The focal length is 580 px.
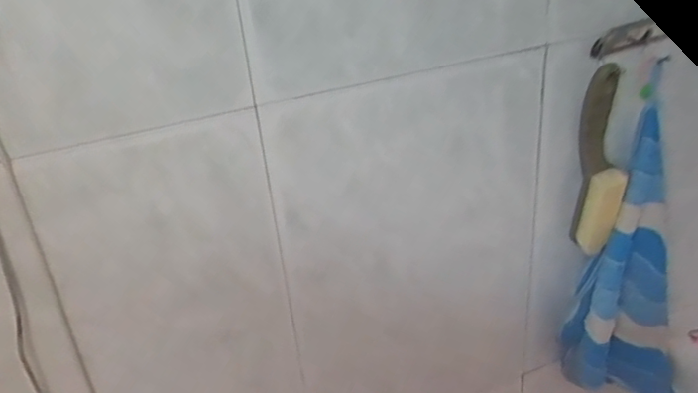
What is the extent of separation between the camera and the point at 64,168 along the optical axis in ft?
1.50

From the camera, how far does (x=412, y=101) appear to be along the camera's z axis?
0.55m

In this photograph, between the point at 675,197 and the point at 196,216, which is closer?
the point at 196,216

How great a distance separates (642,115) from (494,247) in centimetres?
22.3

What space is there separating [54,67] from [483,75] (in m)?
0.38

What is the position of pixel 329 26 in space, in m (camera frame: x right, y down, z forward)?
(-0.016, -0.143, 0.492)

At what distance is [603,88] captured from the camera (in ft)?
2.04

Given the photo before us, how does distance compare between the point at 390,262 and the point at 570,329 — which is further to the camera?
the point at 570,329

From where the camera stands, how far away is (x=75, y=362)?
524mm

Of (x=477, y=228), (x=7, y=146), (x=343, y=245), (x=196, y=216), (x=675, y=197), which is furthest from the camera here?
(x=675, y=197)

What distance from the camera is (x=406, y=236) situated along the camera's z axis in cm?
61.9

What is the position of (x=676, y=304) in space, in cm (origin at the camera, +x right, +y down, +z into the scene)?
(49.3, 16.2, 87.8)

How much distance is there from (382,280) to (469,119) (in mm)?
195

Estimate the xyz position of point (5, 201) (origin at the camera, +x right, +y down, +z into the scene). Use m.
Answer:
(-0.264, 0.004, 0.448)

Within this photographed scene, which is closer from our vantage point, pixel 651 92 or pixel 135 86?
pixel 135 86

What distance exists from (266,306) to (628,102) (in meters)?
0.45

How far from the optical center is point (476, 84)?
1.898 feet

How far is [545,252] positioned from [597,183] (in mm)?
107

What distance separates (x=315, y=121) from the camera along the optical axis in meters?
0.52

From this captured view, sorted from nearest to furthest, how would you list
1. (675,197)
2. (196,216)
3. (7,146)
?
(7,146)
(196,216)
(675,197)

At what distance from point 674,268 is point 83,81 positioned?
0.82m

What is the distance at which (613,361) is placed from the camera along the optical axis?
716 millimetres

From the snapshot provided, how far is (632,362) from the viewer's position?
72.2cm
